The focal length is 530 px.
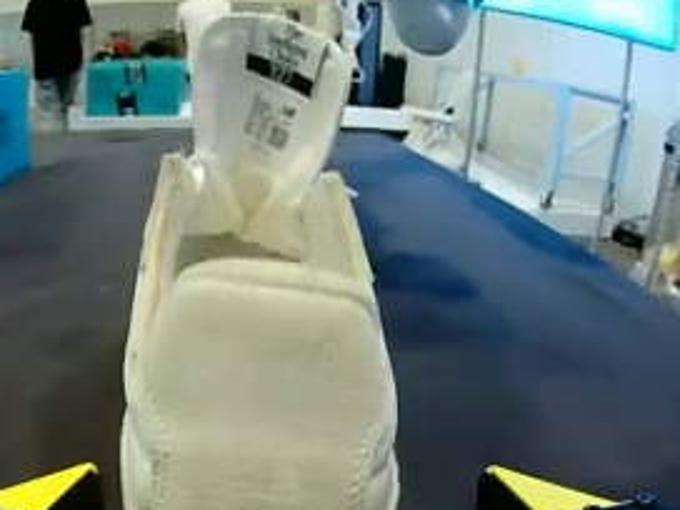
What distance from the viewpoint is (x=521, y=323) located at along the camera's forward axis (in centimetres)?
34.4

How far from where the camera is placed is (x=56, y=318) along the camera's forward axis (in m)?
0.29

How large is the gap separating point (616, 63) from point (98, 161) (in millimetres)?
3234

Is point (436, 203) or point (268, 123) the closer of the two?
point (268, 123)

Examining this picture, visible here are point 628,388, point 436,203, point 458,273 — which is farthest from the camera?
point 436,203

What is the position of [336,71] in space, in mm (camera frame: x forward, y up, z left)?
(199, 72, 1)

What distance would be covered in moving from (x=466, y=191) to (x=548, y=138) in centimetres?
312.4

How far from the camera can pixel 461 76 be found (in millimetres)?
3823

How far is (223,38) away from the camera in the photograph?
20.8cm

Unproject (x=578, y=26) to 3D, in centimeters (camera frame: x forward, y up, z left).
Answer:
(180.9, 90.5, -95.9)

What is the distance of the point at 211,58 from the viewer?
0.686ft

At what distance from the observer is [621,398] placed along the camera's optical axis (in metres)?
0.27

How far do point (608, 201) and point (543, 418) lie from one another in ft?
10.35

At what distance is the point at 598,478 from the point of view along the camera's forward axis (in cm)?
20.7

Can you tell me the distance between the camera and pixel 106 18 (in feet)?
19.23

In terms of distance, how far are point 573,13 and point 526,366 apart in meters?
1.97

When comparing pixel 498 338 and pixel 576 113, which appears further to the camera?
pixel 576 113

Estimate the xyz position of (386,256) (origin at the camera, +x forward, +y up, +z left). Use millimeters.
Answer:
(436, -1, -38)

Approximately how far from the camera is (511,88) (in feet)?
12.02

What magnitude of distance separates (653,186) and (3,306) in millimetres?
3565

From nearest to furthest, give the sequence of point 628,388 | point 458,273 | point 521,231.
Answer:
point 628,388 < point 458,273 < point 521,231

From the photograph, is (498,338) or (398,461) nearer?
(398,461)

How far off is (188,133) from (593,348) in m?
0.81
